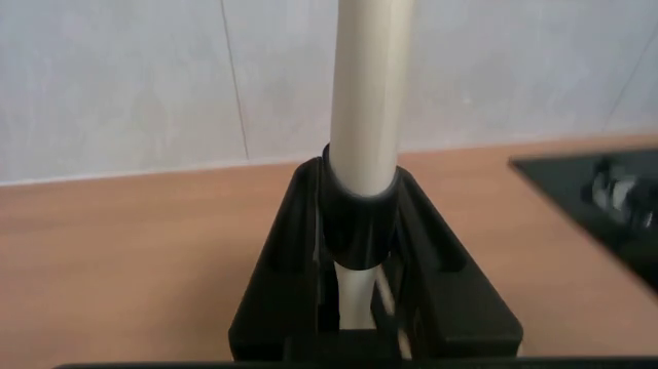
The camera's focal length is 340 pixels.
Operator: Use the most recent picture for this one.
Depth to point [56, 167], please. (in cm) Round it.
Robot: 62 cm or so.
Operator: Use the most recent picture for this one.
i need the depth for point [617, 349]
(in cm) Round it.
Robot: About 37 cm.
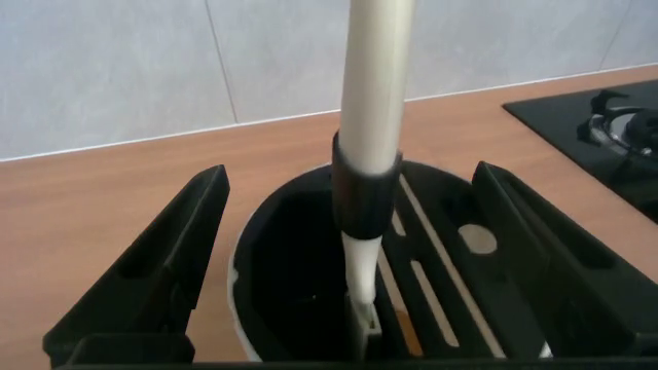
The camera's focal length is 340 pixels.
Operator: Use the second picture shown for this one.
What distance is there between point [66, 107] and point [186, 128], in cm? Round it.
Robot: Roughly 20 cm in a straight line.
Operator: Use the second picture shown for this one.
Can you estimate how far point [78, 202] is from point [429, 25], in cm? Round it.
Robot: I get 65 cm.
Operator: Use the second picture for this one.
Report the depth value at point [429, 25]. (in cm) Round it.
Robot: It's 62 cm away.
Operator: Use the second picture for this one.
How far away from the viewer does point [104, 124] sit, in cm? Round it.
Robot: The depth is 61 cm.
